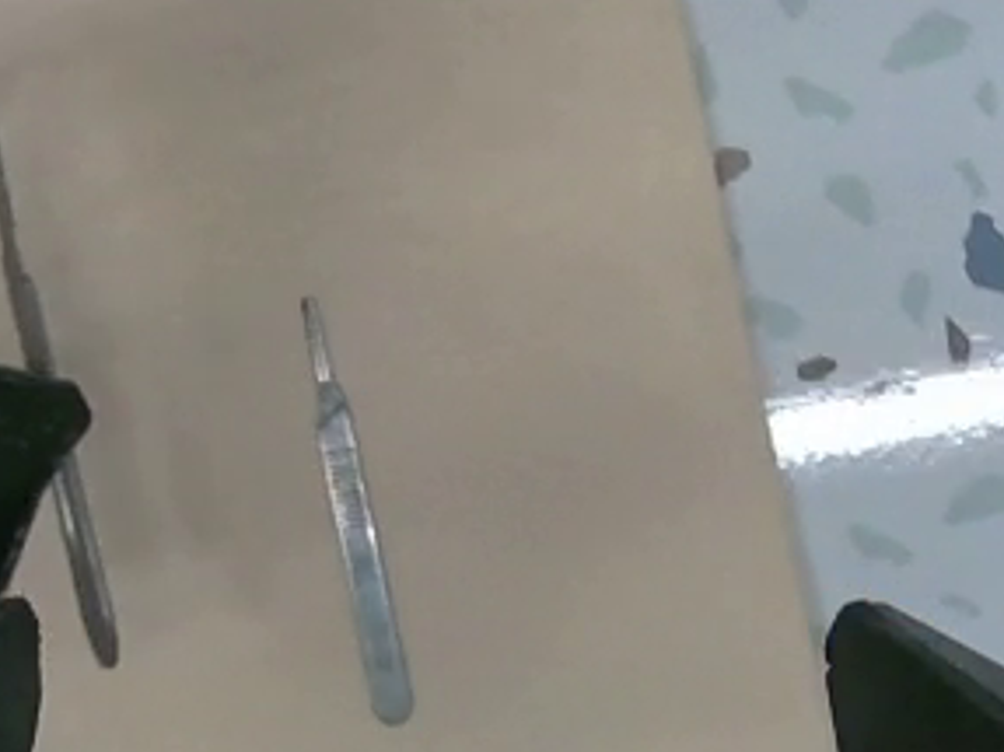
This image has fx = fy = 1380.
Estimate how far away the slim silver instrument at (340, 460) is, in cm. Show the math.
True size ≈ 12.4 cm
Opposite edges: (306, 299), (397, 723)
Apparent size = √((397 − 306)² + (723 − 299)²) = 434 px
Distance = focal length × true size / apparent size = 1380 × 12.4 / 434 = 39.4 cm
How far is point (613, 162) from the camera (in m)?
0.35
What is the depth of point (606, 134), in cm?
35.3
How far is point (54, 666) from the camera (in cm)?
41.1
